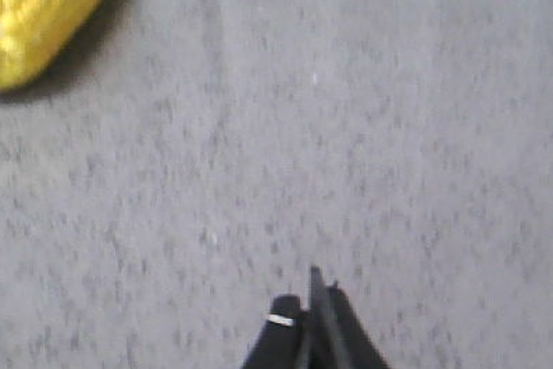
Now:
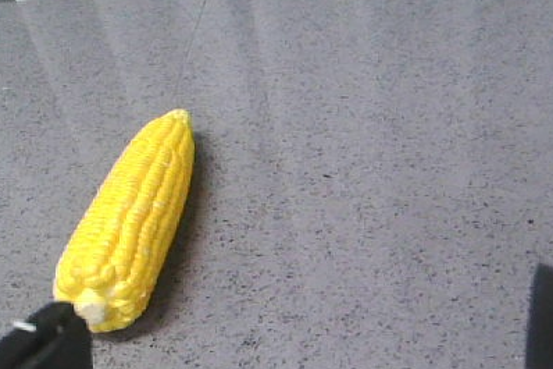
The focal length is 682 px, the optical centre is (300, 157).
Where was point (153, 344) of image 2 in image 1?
[48, 106]
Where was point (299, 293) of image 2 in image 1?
[225, 70]
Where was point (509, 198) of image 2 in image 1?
[467, 2]
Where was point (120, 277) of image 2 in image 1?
[8, 8]
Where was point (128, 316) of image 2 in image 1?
[18, 66]
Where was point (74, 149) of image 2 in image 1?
out of view
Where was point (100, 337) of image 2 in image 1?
out of view
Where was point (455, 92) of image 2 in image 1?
out of view
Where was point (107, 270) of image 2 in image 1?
out of view
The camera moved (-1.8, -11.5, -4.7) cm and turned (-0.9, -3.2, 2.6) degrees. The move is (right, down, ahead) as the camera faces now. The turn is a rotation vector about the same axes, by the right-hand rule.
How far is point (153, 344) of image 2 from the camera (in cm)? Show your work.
In image 1: (48, 106)
Lens distortion: small
Without the rotation = (48, 106) rotated by (0.9, 3.2, -2.6) degrees = (88, 107)
Shift in y = 107 − 344 = -237 px
Pixels from centre = 107 − 157 = -50 px
Depth = (focal length × move down − pixels from centre × move ahead) / shift = (682 × (-11.5) − (-50) × (-4.7)) / (-237) = (-7843 − 235) / (-237) = -8078 / (-237) = 34.1 cm
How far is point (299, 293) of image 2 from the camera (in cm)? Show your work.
In image 1: (225, 70)
Lens distortion: small
Without the rotation = (225, 70) rotated by (0.9, 3.2, -2.6) degrees = (259, 62)
Shift in y = 62 − 293 = -231 px
Pixels from centre = 62 − 157 = -95 px
Depth = (focal length × move down − pixels from centre × move ahead) / shift = (682 × (-11.5) − (-95) × (-4.7)) / (-231) = (-7843 − 446.5) / (-231) = -8289.5 / (-231) = 35.9 cm
